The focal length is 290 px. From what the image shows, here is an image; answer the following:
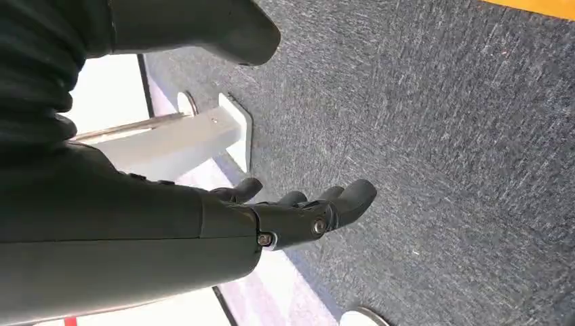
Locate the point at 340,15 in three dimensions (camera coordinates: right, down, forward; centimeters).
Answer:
(12.5, -35.3, 69.1)

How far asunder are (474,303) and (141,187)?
728 millimetres

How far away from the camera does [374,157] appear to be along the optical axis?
739mm

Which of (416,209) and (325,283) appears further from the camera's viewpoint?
(325,283)

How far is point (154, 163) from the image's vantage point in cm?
108.8

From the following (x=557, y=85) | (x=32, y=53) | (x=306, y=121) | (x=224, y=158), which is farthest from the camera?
(x=224, y=158)

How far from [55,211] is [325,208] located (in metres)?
0.20

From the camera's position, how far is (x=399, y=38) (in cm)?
59.0

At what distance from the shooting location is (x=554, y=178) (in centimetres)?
45.4

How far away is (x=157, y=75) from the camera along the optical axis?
2.30 metres

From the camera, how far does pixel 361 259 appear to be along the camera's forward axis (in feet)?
3.00

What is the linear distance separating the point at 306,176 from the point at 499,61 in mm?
639

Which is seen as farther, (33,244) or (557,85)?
(557,85)

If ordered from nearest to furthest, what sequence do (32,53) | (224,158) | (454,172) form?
(32,53) < (454,172) < (224,158)

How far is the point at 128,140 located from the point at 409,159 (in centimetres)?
97.4

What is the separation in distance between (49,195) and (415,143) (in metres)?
0.63

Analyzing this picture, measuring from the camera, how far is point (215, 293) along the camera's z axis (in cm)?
310.3

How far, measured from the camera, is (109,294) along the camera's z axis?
0.530 feet

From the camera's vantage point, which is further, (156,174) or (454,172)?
(156,174)

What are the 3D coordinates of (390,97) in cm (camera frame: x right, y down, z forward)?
(22.8, -15.0, 64.9)

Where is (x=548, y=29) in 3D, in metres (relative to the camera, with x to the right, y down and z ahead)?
(0.368, -0.191, 0.411)

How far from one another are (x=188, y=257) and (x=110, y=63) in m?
3.05

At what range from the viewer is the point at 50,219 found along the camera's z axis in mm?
138
